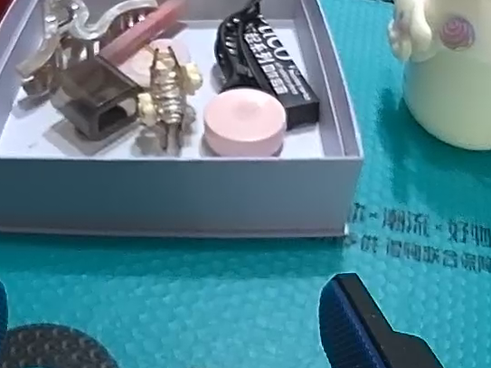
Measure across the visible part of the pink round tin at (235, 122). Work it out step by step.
Physical size ≈ 5.0 cm
Edges: (203, 122), (287, 122)
Size in pixels = 287 - 203 = 84 px
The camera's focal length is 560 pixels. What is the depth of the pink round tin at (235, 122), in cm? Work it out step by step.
Distance from the camera = focal length × physical size / size in pixels = 560 × 5.0 / 84 = 33.3 cm
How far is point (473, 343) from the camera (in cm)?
23.1
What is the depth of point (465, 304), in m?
0.248
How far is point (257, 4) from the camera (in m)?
0.412
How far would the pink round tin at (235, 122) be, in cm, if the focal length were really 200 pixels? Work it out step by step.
Distance from the camera = focal length × physical size / size in pixels = 200 × 5.0 / 84 = 11.9 cm
